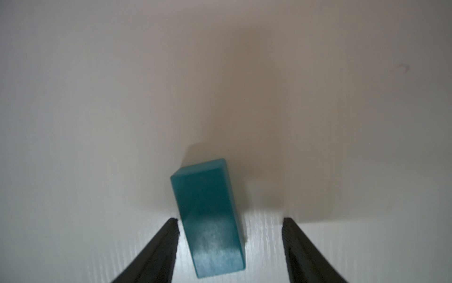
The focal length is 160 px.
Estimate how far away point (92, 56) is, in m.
0.10
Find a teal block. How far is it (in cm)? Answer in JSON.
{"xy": [201, 183], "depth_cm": 8.3}
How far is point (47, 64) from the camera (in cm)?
9.6
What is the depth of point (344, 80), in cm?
9.6
